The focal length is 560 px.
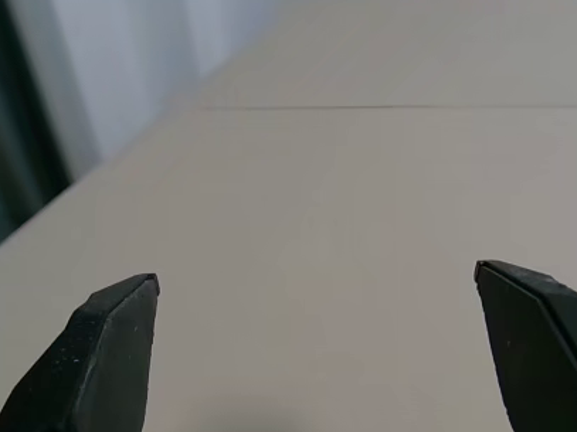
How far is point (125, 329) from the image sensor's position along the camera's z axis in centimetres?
10.3

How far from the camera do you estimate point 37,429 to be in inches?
2.90

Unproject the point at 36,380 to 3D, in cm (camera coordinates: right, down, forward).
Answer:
(-3.9, 2.5, 8.3)

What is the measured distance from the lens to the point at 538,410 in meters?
0.094

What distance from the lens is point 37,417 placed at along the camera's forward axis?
76 mm

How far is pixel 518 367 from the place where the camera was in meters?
0.104

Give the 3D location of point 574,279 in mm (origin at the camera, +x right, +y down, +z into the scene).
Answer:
(148, 33, 290)

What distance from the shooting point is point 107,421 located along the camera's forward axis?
0.288ft

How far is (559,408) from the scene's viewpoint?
8.8cm

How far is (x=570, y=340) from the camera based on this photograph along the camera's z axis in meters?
0.089

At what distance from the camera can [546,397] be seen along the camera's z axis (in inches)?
3.63
